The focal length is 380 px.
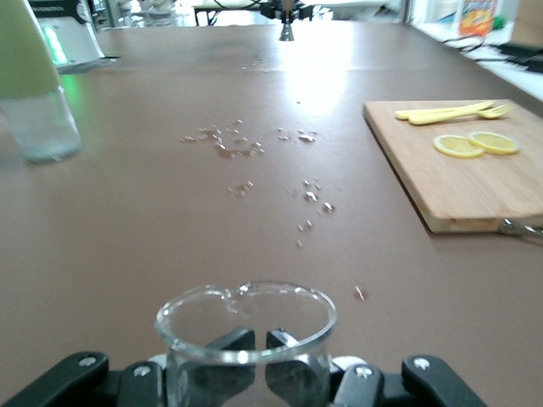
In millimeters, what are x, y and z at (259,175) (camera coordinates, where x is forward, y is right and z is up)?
(443, -13, 33)

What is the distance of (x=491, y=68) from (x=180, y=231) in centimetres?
82.7

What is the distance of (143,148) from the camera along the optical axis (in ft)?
1.725

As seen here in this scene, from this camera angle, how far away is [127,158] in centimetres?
50.0

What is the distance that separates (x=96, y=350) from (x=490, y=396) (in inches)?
9.52

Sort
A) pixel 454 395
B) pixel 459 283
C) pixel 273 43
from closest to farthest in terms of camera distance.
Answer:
pixel 454 395 → pixel 459 283 → pixel 273 43

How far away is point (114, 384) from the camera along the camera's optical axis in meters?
0.107

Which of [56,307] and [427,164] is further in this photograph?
[427,164]

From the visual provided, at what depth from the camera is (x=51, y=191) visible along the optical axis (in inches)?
17.10

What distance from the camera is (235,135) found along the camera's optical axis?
0.551 m

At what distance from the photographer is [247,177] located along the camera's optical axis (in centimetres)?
44.0

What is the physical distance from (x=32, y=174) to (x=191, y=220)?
0.780 ft

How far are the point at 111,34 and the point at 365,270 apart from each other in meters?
1.475

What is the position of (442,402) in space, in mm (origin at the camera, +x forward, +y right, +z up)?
(89, 41, -48)

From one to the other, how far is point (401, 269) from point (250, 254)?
0.125 m

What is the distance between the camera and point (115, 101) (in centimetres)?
71.0

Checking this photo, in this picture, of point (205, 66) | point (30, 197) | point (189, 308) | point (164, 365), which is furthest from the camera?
point (205, 66)

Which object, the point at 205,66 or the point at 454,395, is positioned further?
the point at 205,66

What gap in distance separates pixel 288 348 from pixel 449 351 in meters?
0.172

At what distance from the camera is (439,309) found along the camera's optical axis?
0.263 m

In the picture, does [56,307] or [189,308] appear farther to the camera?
[56,307]

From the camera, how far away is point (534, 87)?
70.6cm

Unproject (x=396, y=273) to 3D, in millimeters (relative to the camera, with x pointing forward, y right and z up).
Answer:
(296, 99, -55)
